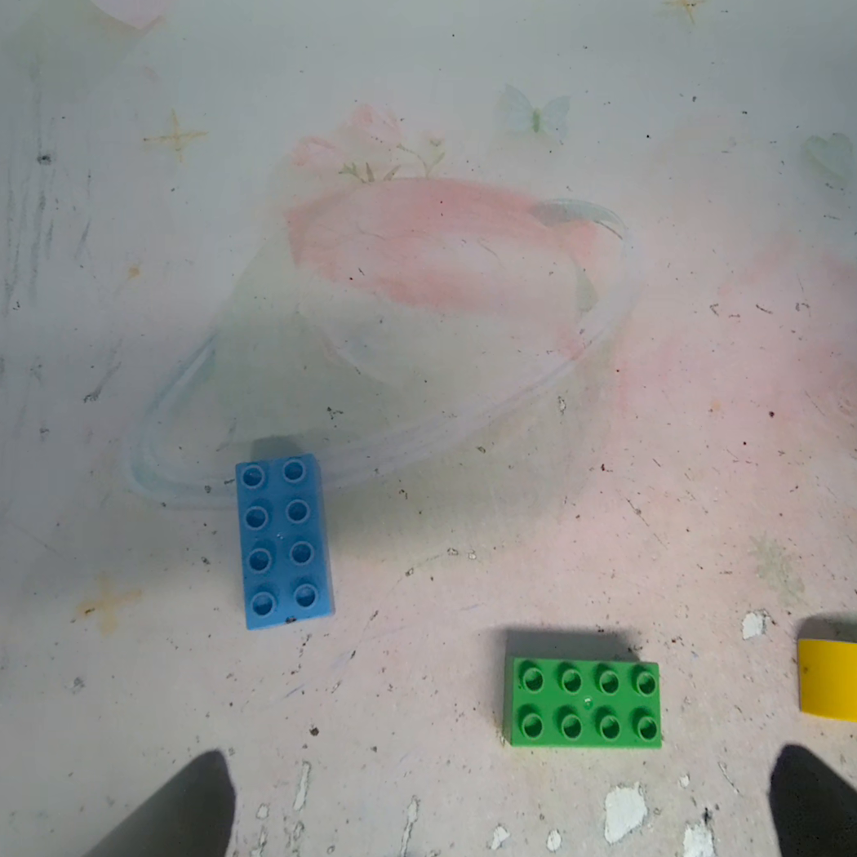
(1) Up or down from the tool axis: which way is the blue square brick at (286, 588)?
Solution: down
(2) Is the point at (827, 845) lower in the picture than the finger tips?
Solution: yes
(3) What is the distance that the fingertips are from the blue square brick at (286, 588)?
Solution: 15.0 centimeters
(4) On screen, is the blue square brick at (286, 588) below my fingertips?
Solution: no
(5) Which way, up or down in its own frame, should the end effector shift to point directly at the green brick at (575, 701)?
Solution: down
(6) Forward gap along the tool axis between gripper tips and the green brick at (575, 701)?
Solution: 9.4 centimeters
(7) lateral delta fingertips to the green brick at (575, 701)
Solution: right: 3.0 centimeters
